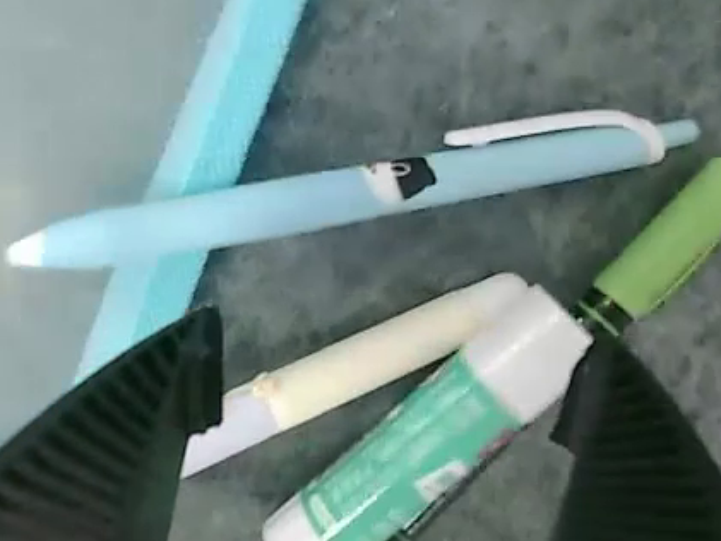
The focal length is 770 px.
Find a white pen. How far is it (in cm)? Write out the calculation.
Position in the image: (370, 356)
Edges: (341, 339), (366, 393)
Size in the image = √((366 - 341)² + (393 - 339)²) = 60 px
Real size ≈ 1.3 cm
Distance from the camera = focal length · real size / size in the image = 770 · 1.3 / 60 = 16.7 cm
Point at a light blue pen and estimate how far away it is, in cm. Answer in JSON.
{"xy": [353, 196], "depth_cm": 15.6}
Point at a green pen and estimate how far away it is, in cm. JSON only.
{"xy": [670, 238], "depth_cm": 17.0}
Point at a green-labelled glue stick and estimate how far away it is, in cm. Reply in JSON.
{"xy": [447, 444], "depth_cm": 16.2}
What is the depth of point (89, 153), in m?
0.173
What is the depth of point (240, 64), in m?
0.154
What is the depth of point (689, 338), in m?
0.189
